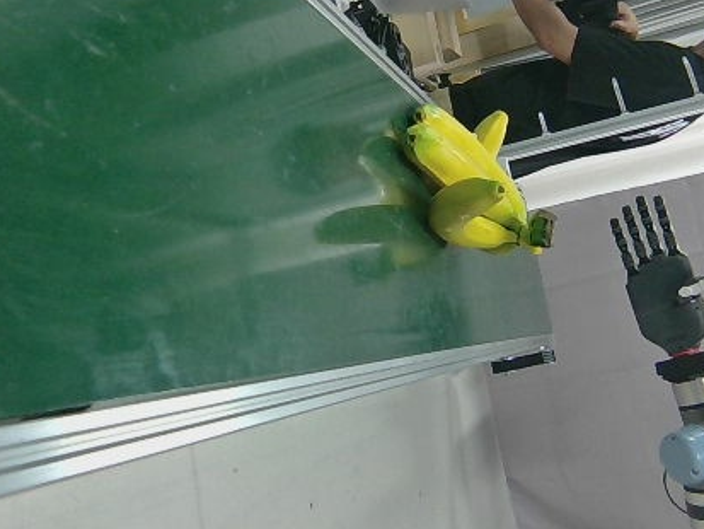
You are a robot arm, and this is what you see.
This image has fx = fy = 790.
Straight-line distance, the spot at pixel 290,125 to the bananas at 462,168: 34cm.
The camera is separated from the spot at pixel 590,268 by 164cm.
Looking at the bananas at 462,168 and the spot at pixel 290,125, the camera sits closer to the spot at pixel 290,125.
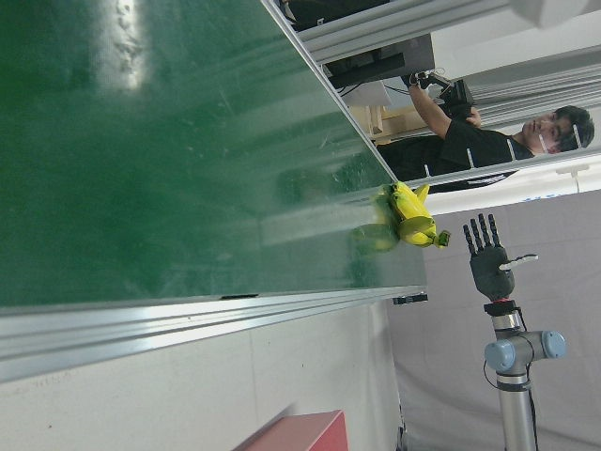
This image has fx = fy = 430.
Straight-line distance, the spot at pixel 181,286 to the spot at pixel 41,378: 23cm.
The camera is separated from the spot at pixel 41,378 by 35cm.
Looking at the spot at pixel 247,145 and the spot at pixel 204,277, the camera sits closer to the spot at pixel 204,277.
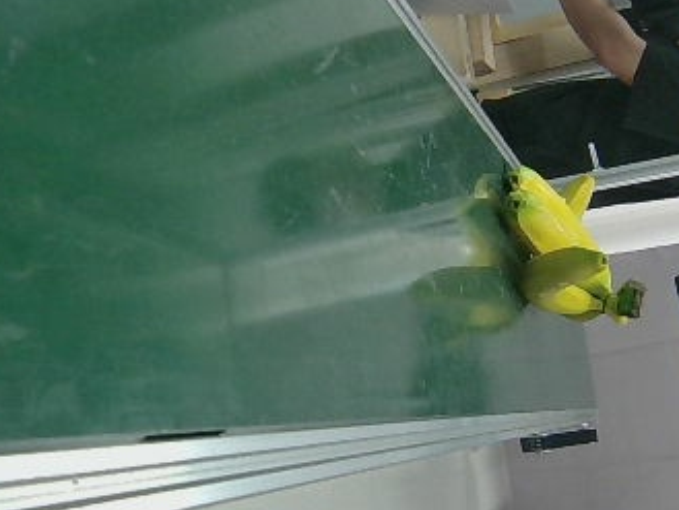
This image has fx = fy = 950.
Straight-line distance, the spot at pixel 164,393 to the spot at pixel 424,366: 29cm.
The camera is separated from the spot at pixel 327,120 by 42cm.
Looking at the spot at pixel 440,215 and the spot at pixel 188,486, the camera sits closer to the spot at pixel 188,486.
